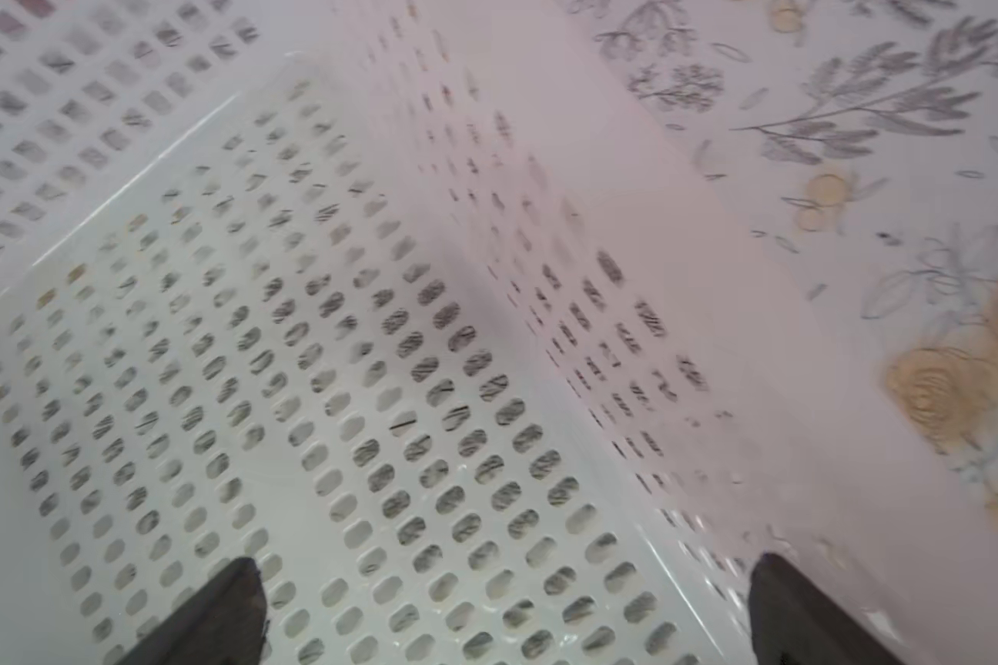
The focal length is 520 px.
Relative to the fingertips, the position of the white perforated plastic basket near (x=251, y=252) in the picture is higher.
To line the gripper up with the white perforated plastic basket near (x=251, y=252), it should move 9.6 cm to the left and 1.1 cm up.
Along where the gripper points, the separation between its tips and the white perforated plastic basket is 12.3 cm.
